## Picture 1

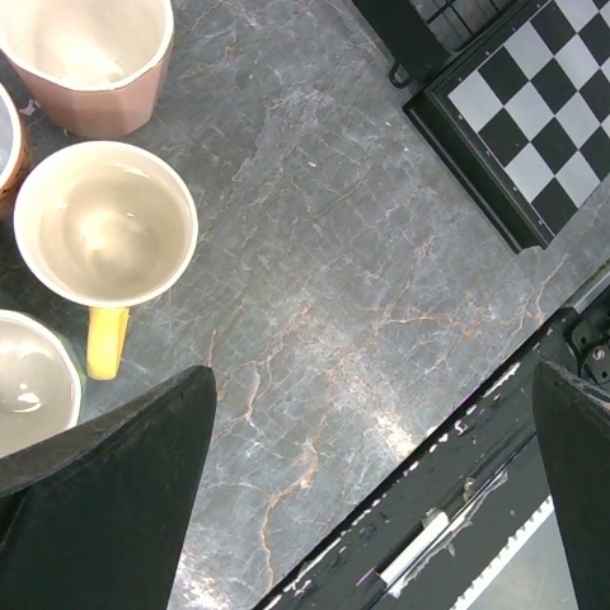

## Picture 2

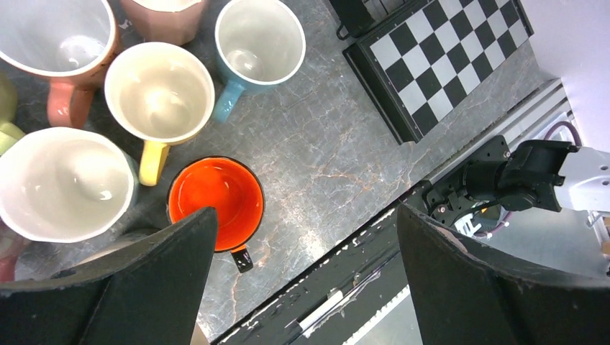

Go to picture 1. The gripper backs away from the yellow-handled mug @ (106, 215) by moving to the right.
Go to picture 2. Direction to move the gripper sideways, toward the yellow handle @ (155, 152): left.
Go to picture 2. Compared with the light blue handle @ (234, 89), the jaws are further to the right in the image.
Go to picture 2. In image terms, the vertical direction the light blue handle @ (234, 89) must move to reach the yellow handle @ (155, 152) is down.
